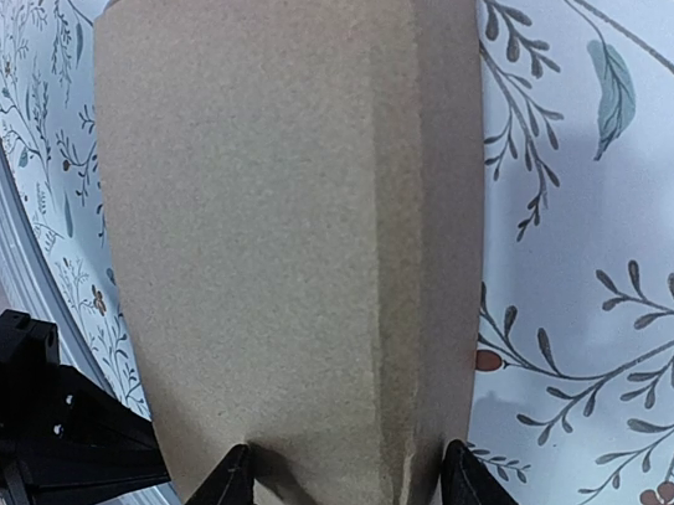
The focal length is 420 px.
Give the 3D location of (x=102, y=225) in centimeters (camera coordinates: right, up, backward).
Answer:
(-12.9, 1.5, -20.8)

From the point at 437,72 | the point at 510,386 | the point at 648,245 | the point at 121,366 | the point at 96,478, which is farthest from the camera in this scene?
the point at 121,366

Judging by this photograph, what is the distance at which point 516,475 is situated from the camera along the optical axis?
0.374 ft

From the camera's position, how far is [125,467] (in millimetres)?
150

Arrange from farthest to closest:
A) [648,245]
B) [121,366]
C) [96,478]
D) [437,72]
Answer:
[121,366] > [96,478] > [648,245] > [437,72]

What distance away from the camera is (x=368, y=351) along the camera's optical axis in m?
0.068

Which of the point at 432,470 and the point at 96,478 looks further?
the point at 96,478

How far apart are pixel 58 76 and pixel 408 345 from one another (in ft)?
0.868

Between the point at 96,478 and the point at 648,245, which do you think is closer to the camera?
the point at 648,245

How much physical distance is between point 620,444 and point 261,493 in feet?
0.329

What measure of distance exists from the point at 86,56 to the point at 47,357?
0.518ft

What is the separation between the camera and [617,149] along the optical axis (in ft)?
0.266

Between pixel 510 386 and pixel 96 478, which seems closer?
pixel 510 386

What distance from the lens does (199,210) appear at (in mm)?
80

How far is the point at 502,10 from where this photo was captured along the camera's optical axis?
8.6cm

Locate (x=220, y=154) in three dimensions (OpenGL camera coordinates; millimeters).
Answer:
(-21, 18, -74)

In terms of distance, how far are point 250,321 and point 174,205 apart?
0.029 m

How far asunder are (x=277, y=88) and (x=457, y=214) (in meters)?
0.038

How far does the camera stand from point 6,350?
0.136 metres

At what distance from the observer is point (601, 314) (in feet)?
0.300

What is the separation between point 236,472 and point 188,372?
1.12 inches

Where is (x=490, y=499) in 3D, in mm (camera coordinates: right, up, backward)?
(28, -45, -65)

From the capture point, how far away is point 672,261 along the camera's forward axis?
0.079 m
